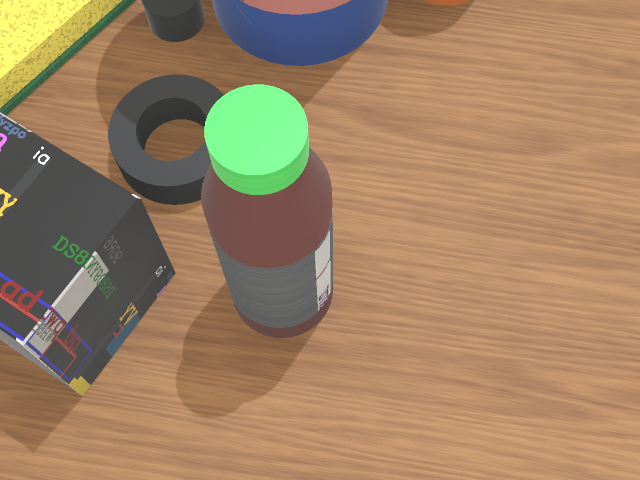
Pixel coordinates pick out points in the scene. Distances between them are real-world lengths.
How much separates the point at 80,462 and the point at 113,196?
0.375 feet

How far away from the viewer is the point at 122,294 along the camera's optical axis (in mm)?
349

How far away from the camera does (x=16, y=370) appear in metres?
0.37

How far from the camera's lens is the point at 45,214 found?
12.45 inches

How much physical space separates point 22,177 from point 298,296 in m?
0.11

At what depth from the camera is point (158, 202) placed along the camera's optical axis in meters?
0.40

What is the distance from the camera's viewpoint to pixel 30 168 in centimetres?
32.3

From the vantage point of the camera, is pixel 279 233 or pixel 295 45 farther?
pixel 295 45

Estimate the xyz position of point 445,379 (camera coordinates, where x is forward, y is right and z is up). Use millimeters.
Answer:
(369, 52, -58)

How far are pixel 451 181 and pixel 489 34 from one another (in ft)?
0.27

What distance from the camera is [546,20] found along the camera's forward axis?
43.7cm

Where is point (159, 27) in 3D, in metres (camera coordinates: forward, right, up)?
(0.427, -0.077, 0.102)

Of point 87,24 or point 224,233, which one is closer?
point 224,233

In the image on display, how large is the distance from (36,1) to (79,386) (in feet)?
0.60

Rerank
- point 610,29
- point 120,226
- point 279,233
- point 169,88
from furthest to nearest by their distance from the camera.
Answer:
point 610,29
point 169,88
point 120,226
point 279,233

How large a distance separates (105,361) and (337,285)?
102 millimetres

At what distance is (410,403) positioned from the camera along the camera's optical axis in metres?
0.37

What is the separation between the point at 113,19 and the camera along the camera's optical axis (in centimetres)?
44.0

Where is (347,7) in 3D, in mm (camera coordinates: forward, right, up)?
(398, 12, 104)

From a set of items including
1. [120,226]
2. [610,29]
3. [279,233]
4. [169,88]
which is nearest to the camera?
[279,233]

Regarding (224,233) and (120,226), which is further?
(120,226)

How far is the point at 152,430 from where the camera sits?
363 mm

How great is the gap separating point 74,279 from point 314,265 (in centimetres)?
8.3
